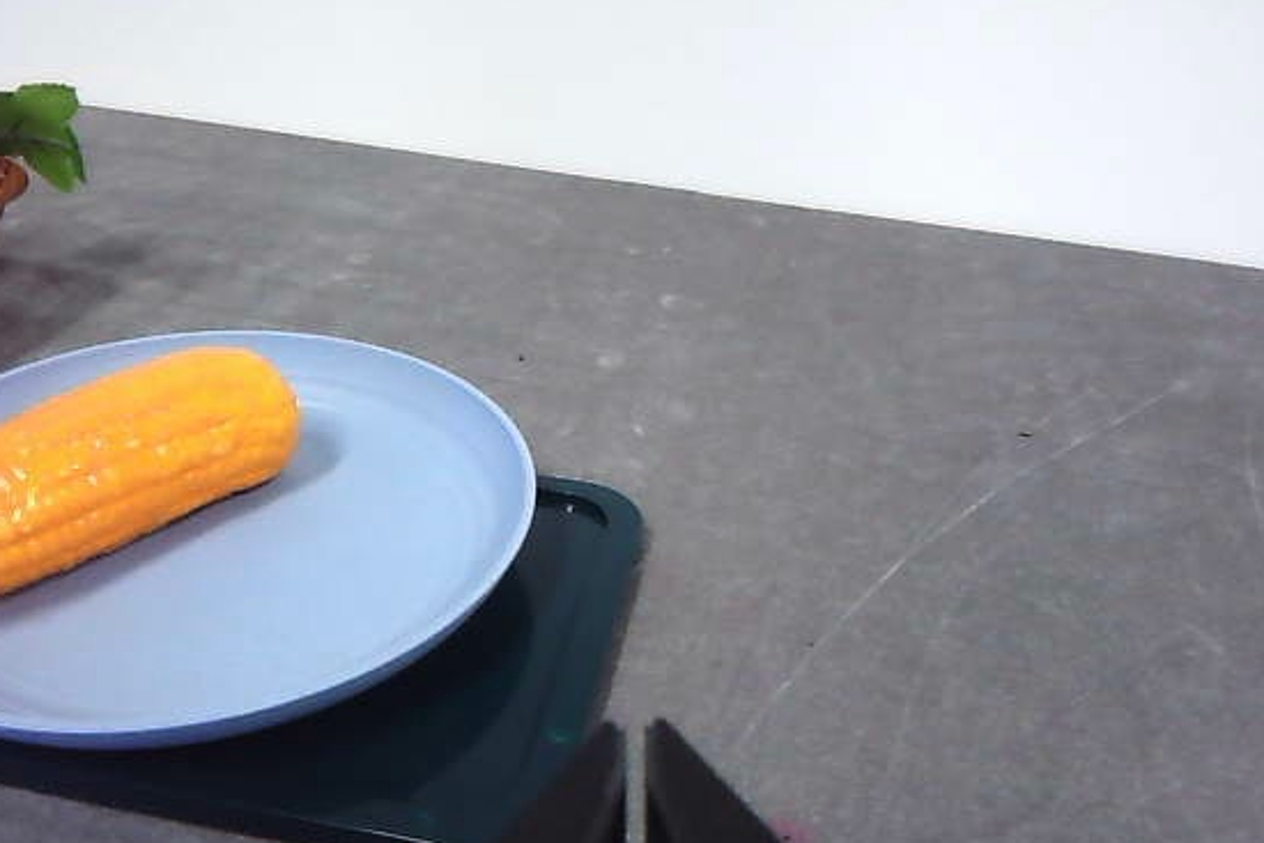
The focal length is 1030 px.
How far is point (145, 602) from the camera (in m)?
0.301
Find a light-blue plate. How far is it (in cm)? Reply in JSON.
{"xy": [297, 591], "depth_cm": 31.1}
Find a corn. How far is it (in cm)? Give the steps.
Pixel: (134, 449)
Opposite edges: (43, 401), (108, 551)
Span in the image = sqrt((108 - 43)^2 + (551 - 401)^2) = 163 px
True span ≈ 4.7 cm
Distance = focal length * true span / span in the image = 1030 * 4.7 / 163 = 29.7 cm
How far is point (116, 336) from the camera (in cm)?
45.4
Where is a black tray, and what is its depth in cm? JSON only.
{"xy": [414, 770], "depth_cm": 26.2}
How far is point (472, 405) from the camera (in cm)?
36.2
